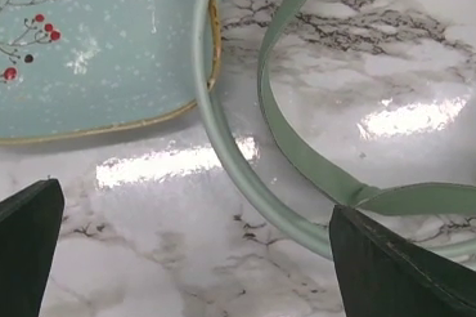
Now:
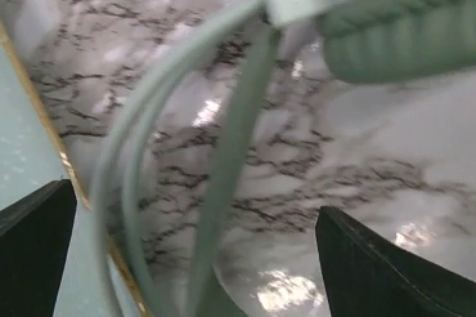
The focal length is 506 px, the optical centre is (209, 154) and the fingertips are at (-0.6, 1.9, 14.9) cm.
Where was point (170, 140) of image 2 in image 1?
out of view
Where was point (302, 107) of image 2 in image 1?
out of view
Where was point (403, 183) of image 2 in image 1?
[429, 34]
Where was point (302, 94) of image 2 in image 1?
out of view
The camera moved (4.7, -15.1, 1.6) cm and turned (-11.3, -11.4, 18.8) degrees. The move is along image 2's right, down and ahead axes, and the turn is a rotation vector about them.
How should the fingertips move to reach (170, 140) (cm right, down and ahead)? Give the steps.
Same point in image 1: out of view, so can't triangulate
Depth ≈ 20.2 cm
Right of the camera = (x − centre x) × depth / focal length = (170 − 209) × 20.2 / 506 = -1.6 cm
Down from the camera = (y − centre y) × depth / focal length = (140 − 154) × 20.2 / 506 = -0.6 cm
Offset = (right, down, depth) − fingertips = (-1.6, -0.6, 20.2) − (-0.6, 1.9, 14.9) = (-1.0, -2.5, 5.3) cm
Would the fingertips close on that exact spot? no
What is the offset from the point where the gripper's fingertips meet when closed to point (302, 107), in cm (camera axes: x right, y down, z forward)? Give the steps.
Same point in image 1: out of view, so can't triangulate
Depth ≈ 18.8 cm
Right of the camera = (x − centre x) × depth / focal length = (302 − 209) × 18.8 / 506 = 3.5 cm
Down from the camera = (y − centre y) × depth / focal length = (107 − 154) × 18.8 / 506 = -1.7 cm
Offset = (right, down, depth) − fingertips = (3.5, -1.7, 18.8) − (-0.6, 1.9, 14.9) = (4.1, -3.6, 3.9) cm
Would the fingertips close on that exact spot? no
